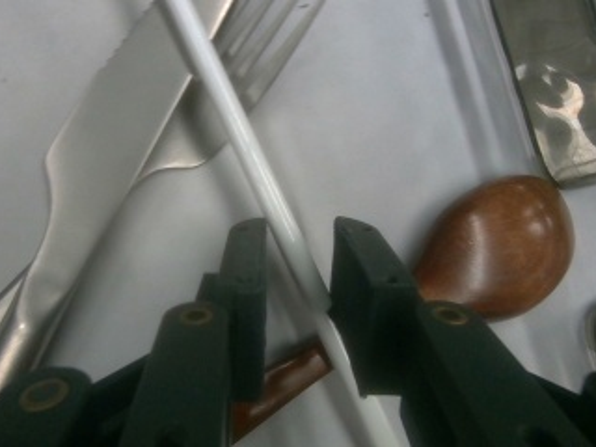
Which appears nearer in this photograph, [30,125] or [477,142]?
[30,125]

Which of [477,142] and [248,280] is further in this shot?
[477,142]

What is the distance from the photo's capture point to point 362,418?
12.1 cm

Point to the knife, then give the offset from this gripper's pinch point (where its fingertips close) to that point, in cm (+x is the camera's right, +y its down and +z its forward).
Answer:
(101, 177), offset (-4.6, -1.8, -2.0)

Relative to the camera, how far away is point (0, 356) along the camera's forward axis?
0.086 m

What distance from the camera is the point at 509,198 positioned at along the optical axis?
12.9 centimetres

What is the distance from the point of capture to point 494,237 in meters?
0.124

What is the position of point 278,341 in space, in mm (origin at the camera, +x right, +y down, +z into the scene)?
(-6, 34, 116)

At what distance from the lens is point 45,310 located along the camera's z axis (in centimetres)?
8.8

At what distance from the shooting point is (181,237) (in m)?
0.111

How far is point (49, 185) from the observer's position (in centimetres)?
9.0

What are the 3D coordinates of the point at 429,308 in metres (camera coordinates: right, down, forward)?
(0.022, 0.015, 0.071)

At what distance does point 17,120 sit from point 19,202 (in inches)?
0.87

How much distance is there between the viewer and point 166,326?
0.061 m

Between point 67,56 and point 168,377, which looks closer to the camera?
point 168,377

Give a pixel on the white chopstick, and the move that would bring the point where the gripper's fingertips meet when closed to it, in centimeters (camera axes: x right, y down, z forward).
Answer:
(243, 157), offset (-1.4, -2.4, -0.4)

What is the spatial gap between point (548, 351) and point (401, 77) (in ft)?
0.342

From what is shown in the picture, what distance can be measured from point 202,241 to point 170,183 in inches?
0.73

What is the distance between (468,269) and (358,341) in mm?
58
